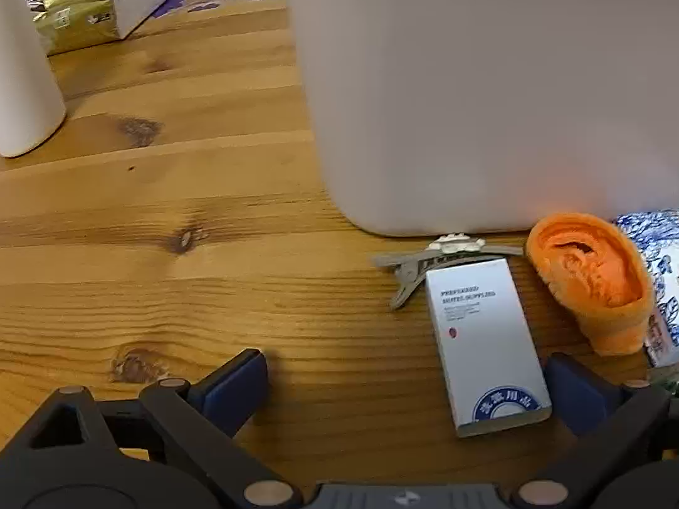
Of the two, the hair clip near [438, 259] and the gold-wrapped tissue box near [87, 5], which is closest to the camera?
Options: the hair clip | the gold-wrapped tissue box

the hair clip

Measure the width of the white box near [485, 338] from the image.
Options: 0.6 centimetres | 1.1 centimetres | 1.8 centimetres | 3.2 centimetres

3.2 centimetres

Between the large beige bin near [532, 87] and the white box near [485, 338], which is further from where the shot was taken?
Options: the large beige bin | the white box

the white box

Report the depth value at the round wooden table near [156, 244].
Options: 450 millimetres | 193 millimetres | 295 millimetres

193 millimetres

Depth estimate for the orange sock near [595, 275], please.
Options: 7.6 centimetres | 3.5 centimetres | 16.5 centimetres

16.5 centimetres

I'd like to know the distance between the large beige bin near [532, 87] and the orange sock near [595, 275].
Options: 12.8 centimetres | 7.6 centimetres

7.6 centimetres

